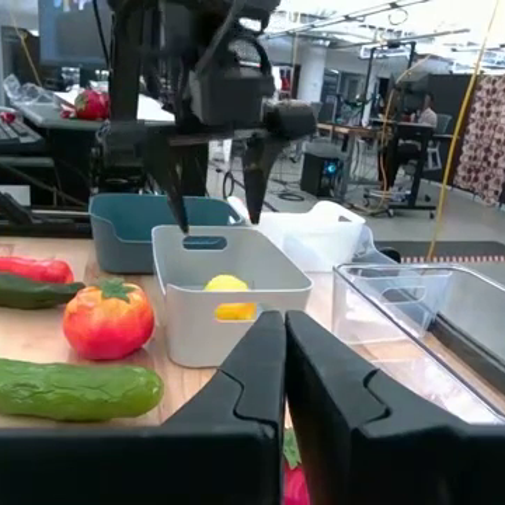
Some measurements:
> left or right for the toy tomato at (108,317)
left
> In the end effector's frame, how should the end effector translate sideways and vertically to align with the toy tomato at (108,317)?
left by 12.2 cm, down by 13.3 cm
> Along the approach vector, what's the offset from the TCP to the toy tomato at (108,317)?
around 25.1 cm
